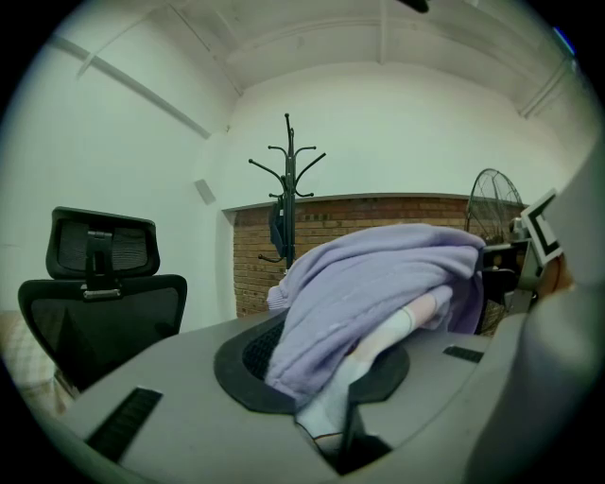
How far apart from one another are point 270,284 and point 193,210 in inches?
35.15

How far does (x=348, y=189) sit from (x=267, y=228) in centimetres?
69.5

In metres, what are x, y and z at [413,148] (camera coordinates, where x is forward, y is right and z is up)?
(0.732, 0.744, 0.625)

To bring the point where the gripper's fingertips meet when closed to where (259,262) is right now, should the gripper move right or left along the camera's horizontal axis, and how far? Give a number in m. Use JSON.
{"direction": "left", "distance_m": 0.386}

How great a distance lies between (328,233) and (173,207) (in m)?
1.176

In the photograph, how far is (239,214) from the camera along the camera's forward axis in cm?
126.2

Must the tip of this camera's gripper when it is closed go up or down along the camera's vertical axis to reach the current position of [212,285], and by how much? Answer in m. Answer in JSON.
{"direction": "down", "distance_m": 0.334}

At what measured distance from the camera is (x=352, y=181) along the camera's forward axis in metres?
0.851

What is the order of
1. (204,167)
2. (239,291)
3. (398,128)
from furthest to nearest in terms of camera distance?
(239,291)
(204,167)
(398,128)

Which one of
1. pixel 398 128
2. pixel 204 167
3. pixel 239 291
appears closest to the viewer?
pixel 398 128

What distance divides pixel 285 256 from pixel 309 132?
0.966m

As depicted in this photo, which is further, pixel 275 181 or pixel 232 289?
pixel 232 289

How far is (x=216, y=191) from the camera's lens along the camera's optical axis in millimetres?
1095

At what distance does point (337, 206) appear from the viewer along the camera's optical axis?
1.011m

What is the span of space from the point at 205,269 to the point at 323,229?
105.0 cm

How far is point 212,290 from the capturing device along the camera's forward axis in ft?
3.441

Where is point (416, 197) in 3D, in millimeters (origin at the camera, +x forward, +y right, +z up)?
(804, 762, 294)

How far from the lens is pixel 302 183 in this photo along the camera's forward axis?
94.3 cm

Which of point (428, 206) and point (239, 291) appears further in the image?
point (239, 291)

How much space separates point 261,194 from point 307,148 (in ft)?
1.590

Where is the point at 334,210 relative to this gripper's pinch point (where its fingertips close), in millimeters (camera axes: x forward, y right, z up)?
(907, 210, 273)

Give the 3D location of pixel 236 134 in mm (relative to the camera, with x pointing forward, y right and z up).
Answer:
(1161, -677, 1062)

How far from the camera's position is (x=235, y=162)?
112.8cm

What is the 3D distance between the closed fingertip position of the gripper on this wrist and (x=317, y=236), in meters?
0.939

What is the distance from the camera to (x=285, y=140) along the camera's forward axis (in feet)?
3.281

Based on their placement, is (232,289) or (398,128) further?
(232,289)

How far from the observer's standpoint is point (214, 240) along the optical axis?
1076mm
